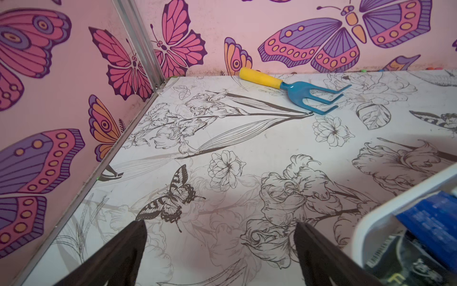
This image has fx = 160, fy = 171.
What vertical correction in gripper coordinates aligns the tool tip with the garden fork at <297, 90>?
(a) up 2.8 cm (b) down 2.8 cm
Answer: (a)
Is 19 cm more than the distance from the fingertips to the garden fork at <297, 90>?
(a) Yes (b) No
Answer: (b)
